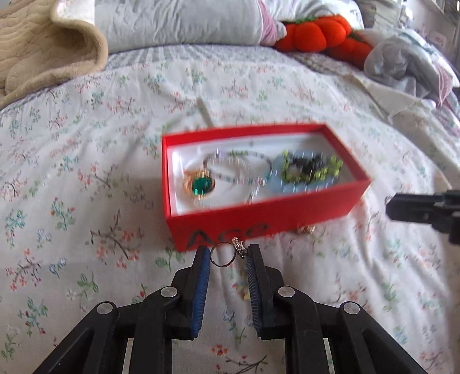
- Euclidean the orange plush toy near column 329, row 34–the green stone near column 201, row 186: 81 cm
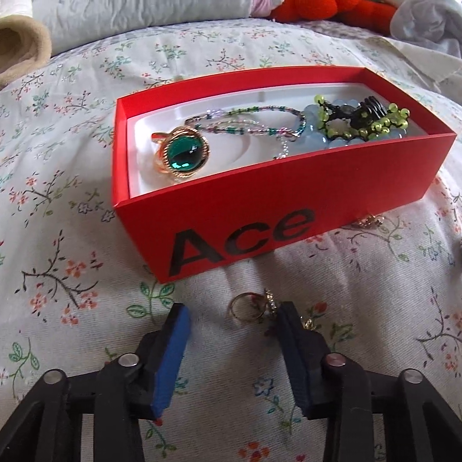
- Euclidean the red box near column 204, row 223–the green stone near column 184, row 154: 3 cm
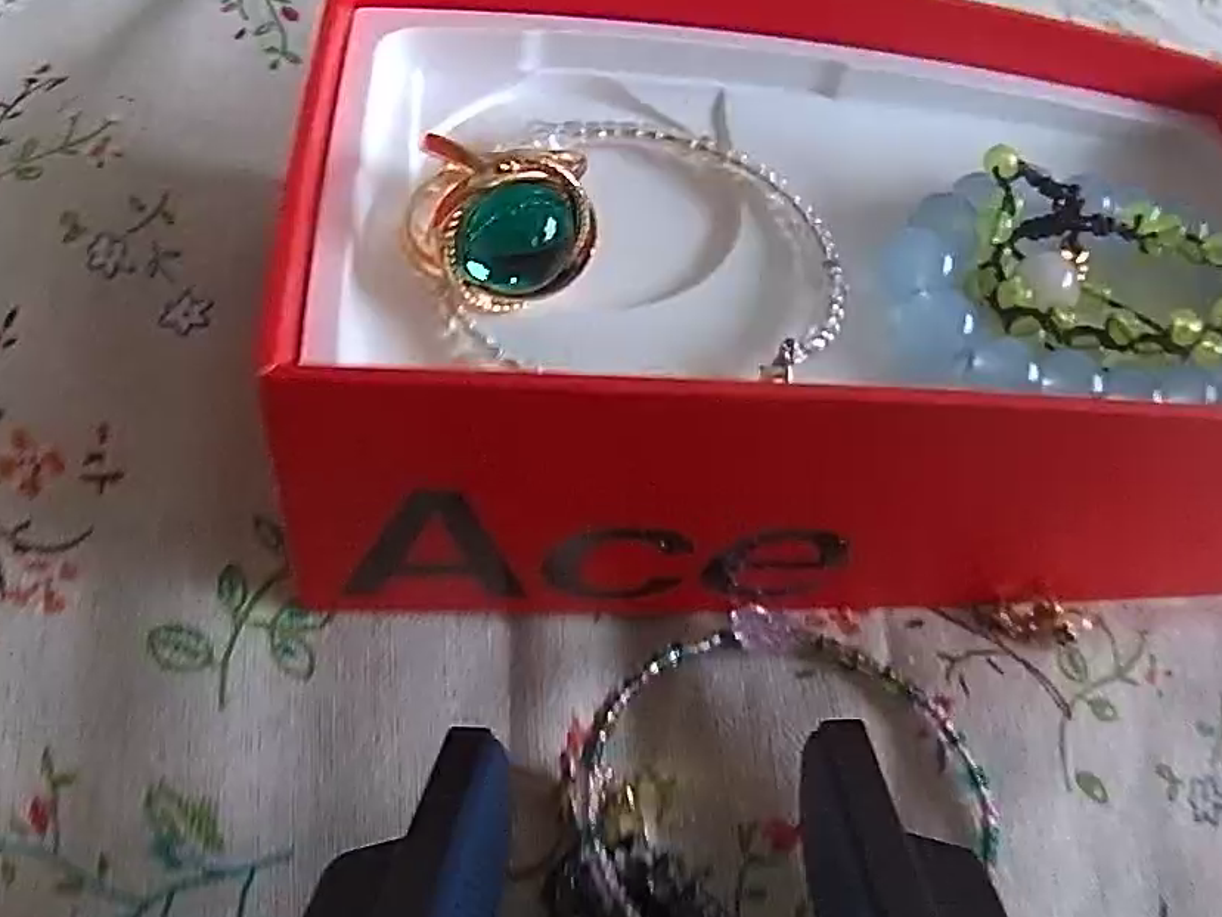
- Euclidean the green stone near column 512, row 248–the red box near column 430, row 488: 3 cm
